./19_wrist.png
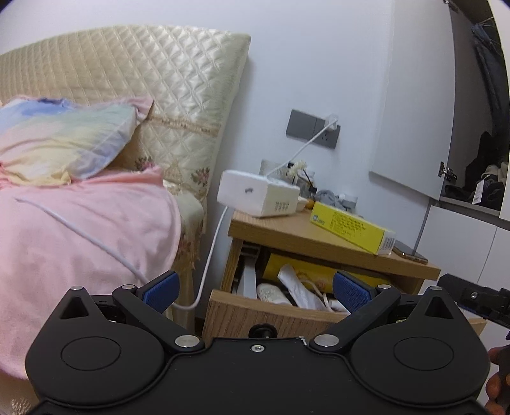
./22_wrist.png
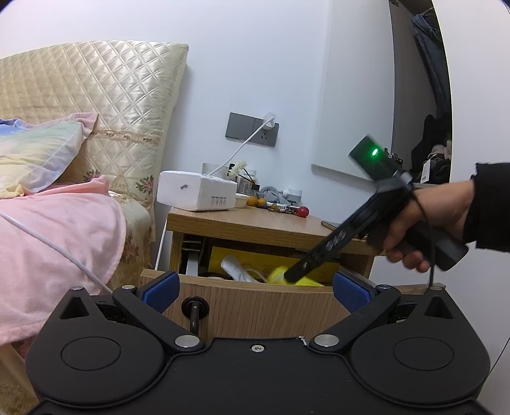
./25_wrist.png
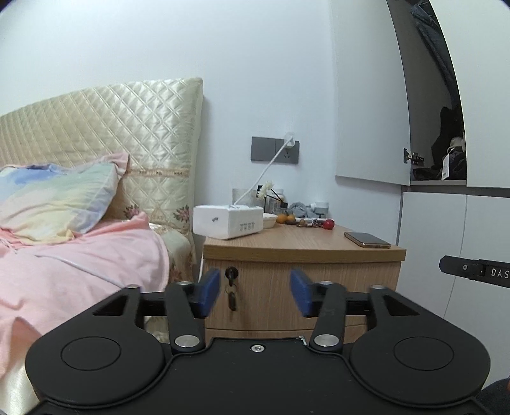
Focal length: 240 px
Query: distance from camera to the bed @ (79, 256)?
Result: 27.0 centimeters
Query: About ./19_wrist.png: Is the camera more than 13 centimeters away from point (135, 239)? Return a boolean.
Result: true
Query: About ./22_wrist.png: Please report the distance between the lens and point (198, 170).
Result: 73.3 centimeters
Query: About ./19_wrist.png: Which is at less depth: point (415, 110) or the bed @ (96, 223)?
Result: the bed @ (96, 223)
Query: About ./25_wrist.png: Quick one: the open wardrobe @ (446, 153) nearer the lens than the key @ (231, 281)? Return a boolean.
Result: false
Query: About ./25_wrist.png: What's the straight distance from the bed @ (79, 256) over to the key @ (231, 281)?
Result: 25.1 centimeters
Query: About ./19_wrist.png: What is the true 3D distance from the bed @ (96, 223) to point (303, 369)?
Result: 25.0 centimeters
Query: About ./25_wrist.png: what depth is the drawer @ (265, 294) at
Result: 40.4 centimeters
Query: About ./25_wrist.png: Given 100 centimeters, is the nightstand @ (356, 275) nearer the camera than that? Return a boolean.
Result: true
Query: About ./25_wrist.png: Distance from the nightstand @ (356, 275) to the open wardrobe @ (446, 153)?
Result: 72.5 centimeters
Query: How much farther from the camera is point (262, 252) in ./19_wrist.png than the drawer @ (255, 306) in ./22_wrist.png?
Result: 20.8 centimeters
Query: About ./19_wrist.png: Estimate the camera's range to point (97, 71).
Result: 50.7 centimeters
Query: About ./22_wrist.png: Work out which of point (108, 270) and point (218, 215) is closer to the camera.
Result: point (108, 270)
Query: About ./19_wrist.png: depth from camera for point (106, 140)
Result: 41.2 centimeters
